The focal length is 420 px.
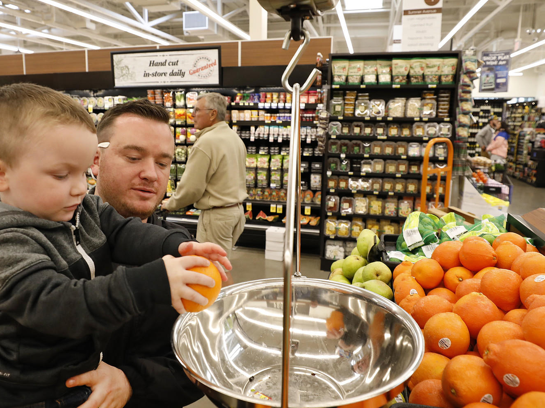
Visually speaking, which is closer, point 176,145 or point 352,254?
point 352,254

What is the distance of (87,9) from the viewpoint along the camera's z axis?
1241 centimetres

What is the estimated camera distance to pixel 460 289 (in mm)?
1290

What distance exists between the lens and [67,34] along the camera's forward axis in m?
16.9

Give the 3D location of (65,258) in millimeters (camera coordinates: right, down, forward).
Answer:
(-469, 124, 903)

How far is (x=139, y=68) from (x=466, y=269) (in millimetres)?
5997

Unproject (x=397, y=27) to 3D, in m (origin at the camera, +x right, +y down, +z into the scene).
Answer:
(3.10, -4.43, 10.99)

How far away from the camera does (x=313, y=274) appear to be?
17.7 ft

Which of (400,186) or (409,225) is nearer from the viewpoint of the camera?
(409,225)

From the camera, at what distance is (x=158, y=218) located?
1750 millimetres

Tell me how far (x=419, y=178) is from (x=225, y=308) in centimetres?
479

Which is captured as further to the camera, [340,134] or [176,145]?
[176,145]

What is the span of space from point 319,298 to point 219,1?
12339 mm

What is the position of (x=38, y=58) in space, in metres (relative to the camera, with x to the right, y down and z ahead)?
(-4.09, -2.55, 7.09)

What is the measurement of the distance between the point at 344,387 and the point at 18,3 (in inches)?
550

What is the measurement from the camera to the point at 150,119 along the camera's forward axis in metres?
1.43

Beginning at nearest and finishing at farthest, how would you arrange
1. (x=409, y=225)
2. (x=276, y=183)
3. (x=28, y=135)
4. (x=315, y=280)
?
(x=28, y=135) → (x=315, y=280) → (x=409, y=225) → (x=276, y=183)

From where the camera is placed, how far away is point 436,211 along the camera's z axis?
288cm

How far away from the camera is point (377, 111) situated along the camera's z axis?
5.25 meters

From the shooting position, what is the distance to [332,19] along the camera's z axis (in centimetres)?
1602

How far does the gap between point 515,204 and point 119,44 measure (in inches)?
622

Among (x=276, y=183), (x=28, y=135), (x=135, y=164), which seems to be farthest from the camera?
(x=276, y=183)

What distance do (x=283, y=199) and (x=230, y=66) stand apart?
2.15 metres
